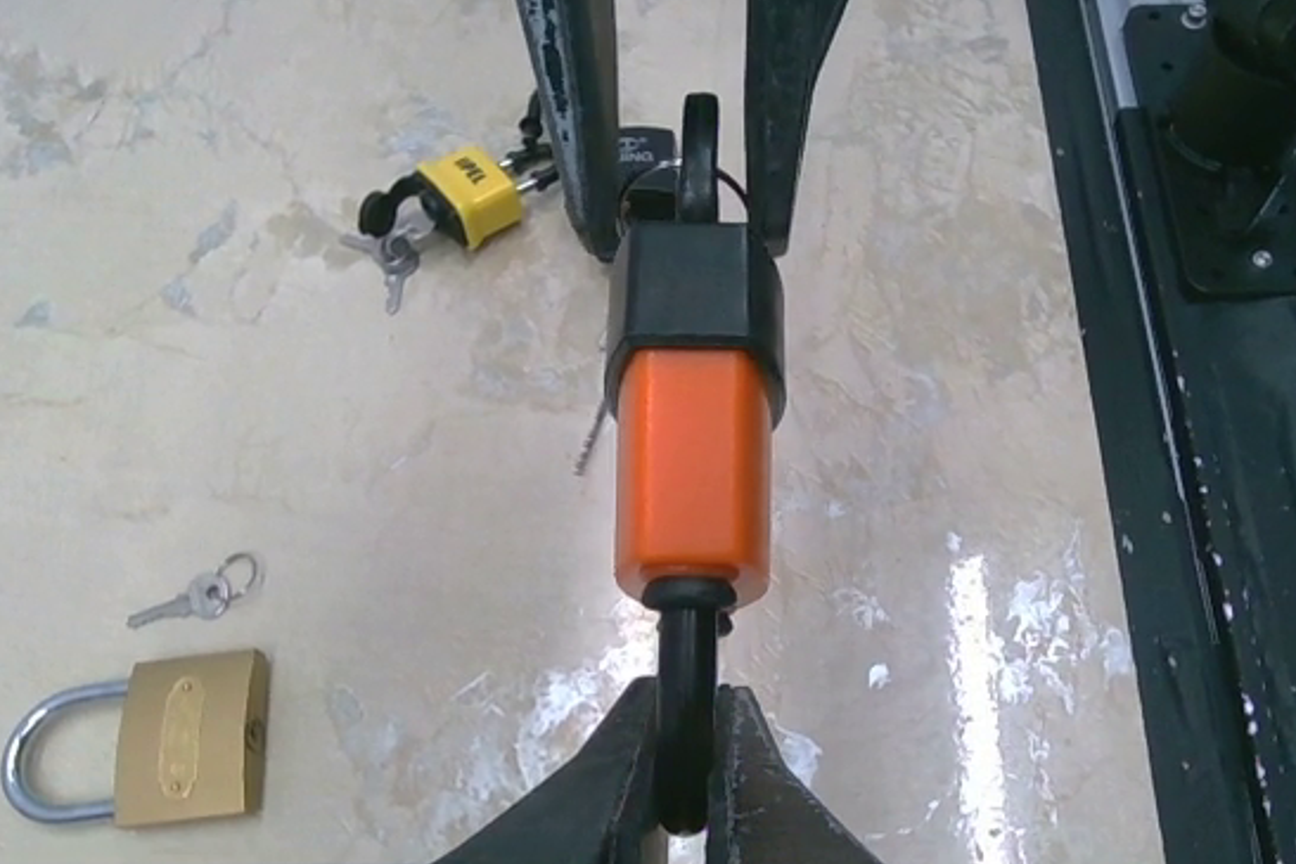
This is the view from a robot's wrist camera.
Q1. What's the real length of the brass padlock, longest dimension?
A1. My estimate is 10.3 centimeters.

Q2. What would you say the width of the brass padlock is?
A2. Best guess: 5.9 centimeters.

